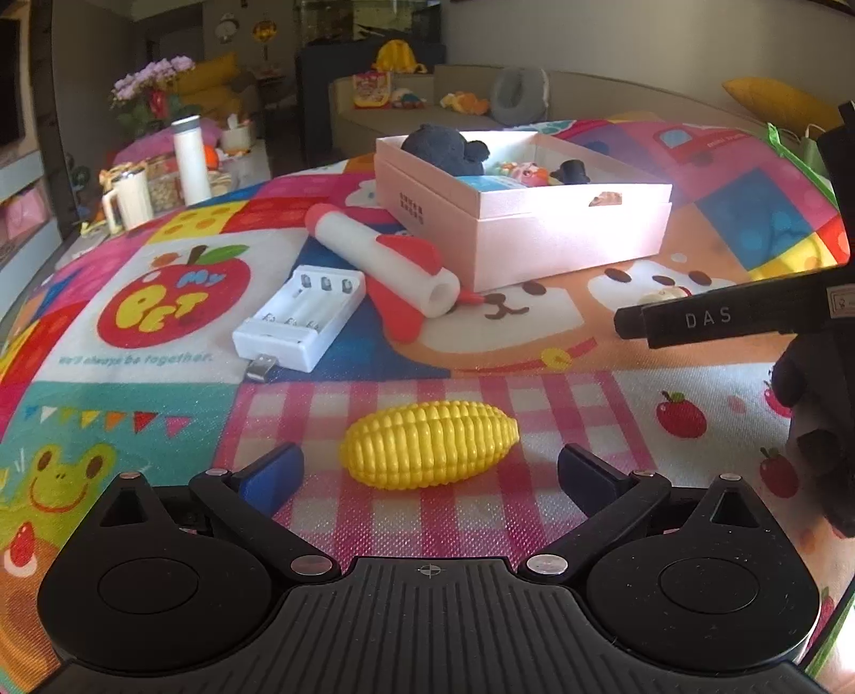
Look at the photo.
compared to the yellow corn-shaped toy, is the box located at (494, 239) farther from or closer to the camera?
Farther.
Given a maximum jaw aperture of 6 centimeters, is the yellow corn-shaped toy too wide to be grasped between the jaws? Yes or no?
No.
To get to the box located at (494, 239), does the yellow corn-shaped toy need to travel up or down in the frame?
Up.
